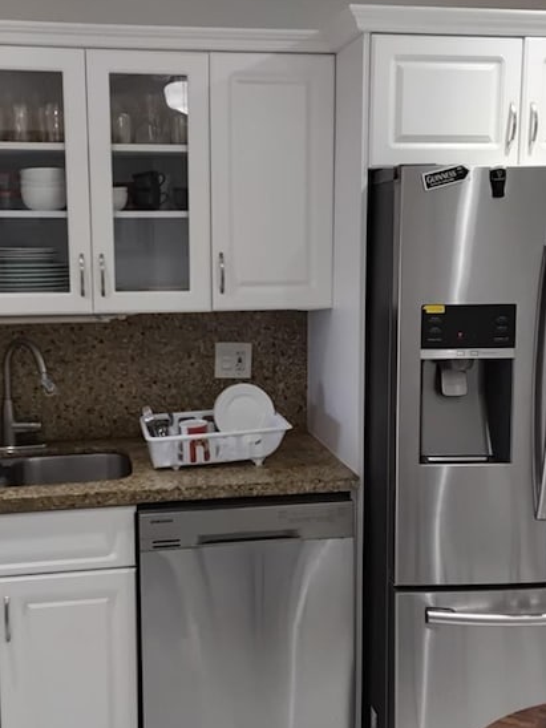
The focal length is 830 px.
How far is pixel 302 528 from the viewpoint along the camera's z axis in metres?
2.38

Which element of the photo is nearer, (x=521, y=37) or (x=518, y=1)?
(x=521, y=37)

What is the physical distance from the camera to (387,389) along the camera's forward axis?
7.42ft

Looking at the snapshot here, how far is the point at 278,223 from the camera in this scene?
2.58m

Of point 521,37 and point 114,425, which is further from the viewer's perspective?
point 114,425

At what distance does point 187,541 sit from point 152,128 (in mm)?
1243

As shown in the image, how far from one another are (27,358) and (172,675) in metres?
1.15

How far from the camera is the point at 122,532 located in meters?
2.32

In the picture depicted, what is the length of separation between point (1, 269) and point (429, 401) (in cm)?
132

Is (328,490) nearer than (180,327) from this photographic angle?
Yes

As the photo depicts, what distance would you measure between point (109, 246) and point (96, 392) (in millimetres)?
589

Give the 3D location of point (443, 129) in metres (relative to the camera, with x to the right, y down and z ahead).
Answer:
(0.48, -0.66, 2.34)

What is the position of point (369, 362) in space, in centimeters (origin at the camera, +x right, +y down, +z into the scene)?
(28, -1, 241)

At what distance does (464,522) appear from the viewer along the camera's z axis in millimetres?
2266

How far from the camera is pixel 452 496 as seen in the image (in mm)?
2252

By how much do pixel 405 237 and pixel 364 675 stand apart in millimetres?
1324

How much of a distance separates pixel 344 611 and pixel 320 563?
168 mm

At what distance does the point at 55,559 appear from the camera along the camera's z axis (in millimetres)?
2293

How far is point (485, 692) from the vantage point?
234 centimetres

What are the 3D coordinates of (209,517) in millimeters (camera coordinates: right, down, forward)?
(-179, 429, 2322)

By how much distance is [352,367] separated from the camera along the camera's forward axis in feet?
8.07
